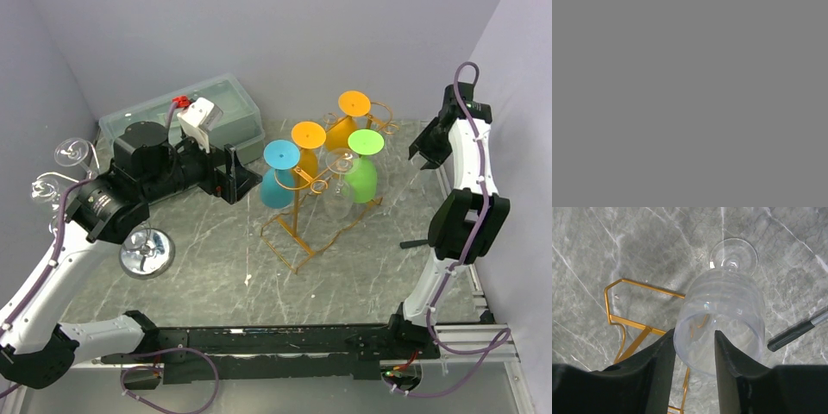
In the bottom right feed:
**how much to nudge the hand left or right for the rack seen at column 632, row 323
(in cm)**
Left by 11.1 centimetres

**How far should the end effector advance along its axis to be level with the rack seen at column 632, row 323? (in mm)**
101 millimetres

